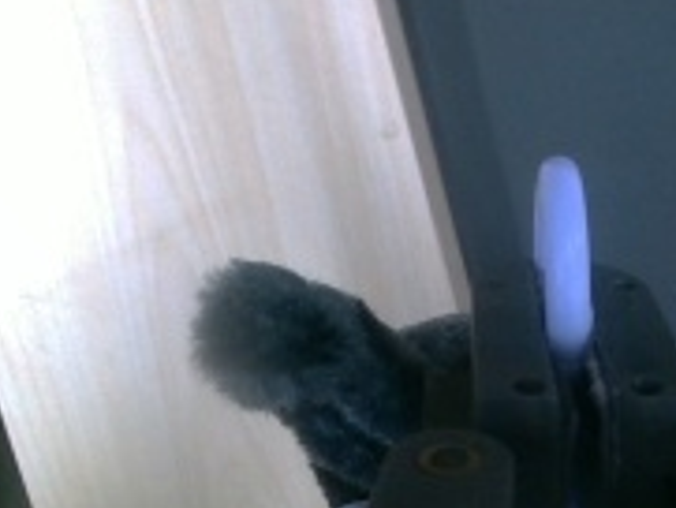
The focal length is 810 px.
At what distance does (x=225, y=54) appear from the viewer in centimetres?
26.4

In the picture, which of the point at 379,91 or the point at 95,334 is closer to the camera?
the point at 379,91

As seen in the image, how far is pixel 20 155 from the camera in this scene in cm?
28.1

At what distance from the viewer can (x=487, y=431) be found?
77mm

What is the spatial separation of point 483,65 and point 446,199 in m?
0.044

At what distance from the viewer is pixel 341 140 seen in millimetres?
263

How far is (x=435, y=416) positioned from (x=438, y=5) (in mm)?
190

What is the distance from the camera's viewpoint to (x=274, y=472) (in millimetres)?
286

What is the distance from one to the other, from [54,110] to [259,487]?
0.141m

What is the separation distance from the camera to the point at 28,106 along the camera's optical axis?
27.7cm

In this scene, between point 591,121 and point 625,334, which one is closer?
point 625,334

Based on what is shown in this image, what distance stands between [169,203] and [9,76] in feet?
0.204

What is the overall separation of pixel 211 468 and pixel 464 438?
0.231 m

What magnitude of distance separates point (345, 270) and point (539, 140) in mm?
76

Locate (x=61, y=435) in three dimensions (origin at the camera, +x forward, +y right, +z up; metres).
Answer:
(0.296, -0.092, -0.062)

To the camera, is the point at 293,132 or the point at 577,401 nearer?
the point at 577,401

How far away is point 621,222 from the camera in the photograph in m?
0.251

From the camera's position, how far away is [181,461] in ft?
0.953

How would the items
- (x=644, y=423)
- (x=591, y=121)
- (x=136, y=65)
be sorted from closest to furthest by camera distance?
1. (x=644, y=423)
2. (x=591, y=121)
3. (x=136, y=65)

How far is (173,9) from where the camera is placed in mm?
265

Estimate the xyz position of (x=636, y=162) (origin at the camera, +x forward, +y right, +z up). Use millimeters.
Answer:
(247, 95, 29)

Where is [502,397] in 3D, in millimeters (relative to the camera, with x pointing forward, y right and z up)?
(77, 16, -14)

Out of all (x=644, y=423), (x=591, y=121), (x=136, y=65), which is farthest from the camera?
(x=136, y=65)
